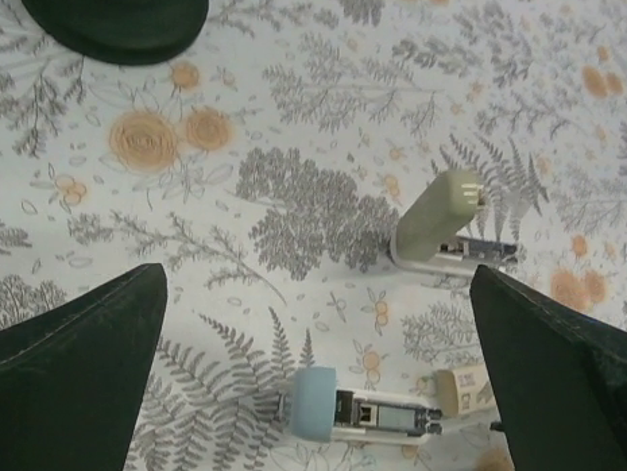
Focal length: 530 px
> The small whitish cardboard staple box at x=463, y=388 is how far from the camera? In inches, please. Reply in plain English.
It's roughly 13.8 inches from the lens.
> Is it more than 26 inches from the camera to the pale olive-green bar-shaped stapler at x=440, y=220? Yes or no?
No
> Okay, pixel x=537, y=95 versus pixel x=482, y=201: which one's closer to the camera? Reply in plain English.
Looks like pixel x=482, y=201.
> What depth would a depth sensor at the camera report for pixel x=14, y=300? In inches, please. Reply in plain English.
The depth is 10.4 inches.
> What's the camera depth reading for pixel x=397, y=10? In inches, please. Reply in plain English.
Approximately 17.7 inches.
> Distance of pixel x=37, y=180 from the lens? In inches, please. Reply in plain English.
I'd estimate 11.1 inches.
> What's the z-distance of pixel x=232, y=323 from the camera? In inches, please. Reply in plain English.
Roughly 12.3 inches.
